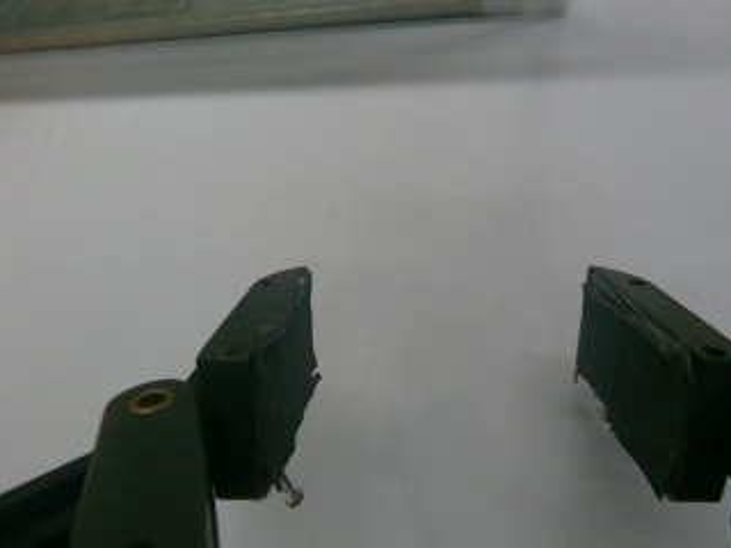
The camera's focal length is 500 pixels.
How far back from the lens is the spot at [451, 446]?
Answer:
115 millimetres
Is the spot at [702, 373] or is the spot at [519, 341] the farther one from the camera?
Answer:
The spot at [519, 341]
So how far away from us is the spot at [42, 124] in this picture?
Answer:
238 millimetres
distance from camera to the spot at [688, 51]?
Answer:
165 millimetres
